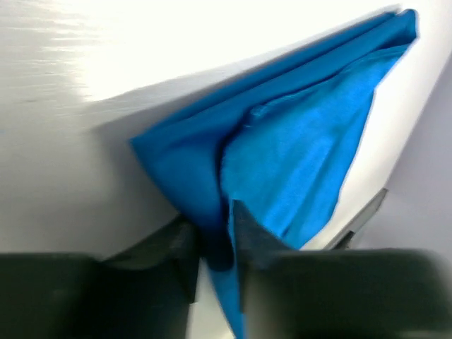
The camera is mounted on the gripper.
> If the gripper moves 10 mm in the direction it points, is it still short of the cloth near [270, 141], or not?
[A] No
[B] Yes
[B]
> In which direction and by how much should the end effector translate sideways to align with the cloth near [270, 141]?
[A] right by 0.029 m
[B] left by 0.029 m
[A]
